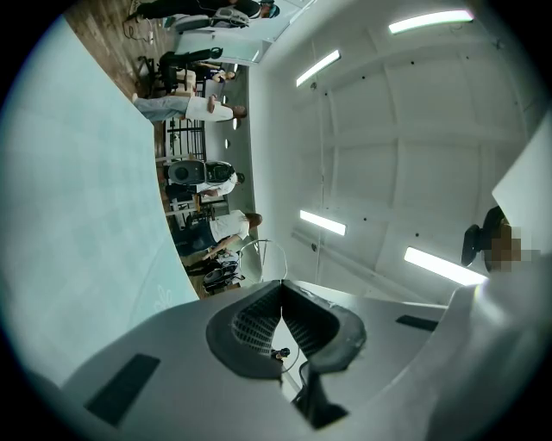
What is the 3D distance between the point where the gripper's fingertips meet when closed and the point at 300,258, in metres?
4.737

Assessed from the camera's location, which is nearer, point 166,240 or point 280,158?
point 166,240

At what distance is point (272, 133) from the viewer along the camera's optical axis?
140.43 inches

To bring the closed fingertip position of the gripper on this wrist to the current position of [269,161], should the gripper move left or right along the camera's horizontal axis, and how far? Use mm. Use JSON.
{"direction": "left", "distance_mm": 302}

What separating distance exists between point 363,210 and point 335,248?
1287 millimetres

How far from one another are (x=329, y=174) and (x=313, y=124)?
1.623 m

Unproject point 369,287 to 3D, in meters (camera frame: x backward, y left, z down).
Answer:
(-2.451, -2.102, 1.623)

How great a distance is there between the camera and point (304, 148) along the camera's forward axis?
3821 millimetres

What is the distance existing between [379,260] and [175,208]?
187.04 inches

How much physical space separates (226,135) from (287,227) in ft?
19.174

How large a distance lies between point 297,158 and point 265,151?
3.814 feet

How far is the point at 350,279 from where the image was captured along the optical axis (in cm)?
291.3

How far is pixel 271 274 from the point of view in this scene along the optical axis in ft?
15.409

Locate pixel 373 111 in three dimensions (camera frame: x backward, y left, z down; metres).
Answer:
(-1.857, -1.925, -2.190)

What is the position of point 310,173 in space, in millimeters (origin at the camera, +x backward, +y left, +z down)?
(-3817, -948, -1366)

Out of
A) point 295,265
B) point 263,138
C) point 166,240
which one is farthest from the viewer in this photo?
point 295,265

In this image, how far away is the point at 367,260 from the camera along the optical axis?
8.381 feet

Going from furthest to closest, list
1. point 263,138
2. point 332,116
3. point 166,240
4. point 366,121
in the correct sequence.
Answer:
point 263,138 > point 332,116 > point 366,121 > point 166,240

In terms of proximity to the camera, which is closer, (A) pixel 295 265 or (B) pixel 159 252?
(B) pixel 159 252

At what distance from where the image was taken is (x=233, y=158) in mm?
6249

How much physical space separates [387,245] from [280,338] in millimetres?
4067

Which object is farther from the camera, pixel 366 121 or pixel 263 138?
pixel 263 138

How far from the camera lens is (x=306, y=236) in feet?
13.639

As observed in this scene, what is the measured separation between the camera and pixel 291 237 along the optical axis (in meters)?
4.730

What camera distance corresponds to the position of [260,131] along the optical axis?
11.099ft

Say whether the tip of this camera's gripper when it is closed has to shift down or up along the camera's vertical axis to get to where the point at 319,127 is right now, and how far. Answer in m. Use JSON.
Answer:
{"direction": "up", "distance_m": 2.597}

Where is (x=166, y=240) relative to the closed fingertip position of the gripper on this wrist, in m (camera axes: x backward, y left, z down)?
(-0.340, 0.494, 0.046)
